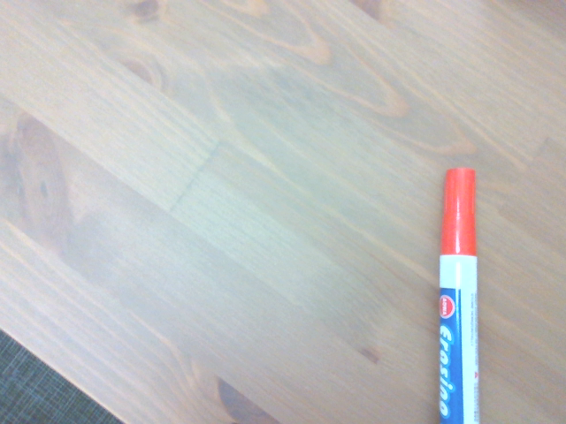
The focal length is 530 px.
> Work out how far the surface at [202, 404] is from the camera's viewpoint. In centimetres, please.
roughly 24.1 cm
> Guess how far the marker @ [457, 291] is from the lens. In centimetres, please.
roughly 23.0 cm
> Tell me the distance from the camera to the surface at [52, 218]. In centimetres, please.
roughly 24.9 cm
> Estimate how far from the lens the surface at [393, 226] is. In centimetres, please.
roughly 25.2 cm
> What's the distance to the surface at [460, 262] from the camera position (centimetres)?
roughly 23.2 cm
